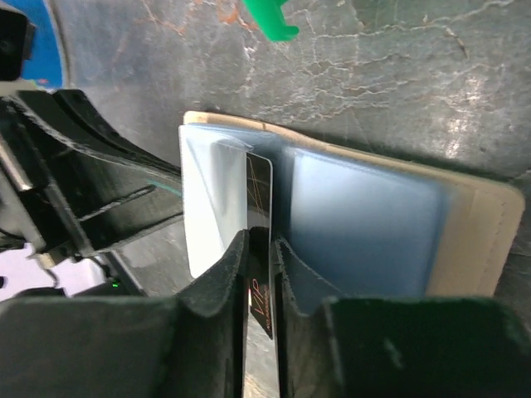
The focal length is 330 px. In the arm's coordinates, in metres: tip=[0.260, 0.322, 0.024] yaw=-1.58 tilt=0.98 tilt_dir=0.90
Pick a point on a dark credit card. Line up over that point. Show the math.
Dark credit card: pixel (259, 186)
Going straight down, the gripper lands at: (259, 238)
Error right in the image ~ 0.002 m
Error up in the image ~ 0.026 m
Image right, in the arm's axes = (cos(yaw), sin(yaw)) = (cos(-1.58), sin(-1.58)) = (-0.009, -1.000)
Image up, in the arm's axes = (-sin(yaw), cos(yaw)) = (1.000, -0.009)
Move = error right * image right + error up * image up = 0.002 * (-0.009, -1.000) + 0.026 * (1.000, -0.009) = (0.026, -0.002) m
Target = tip + move = (0.260, 0.322) + (0.026, -0.002) = (0.286, 0.320) m
Distance to move = sqrt(0.026**2 + (-0.002)**2) = 0.026 m
Lined up before the move (within 0.02 m)? 0.026 >= 0.02, so no
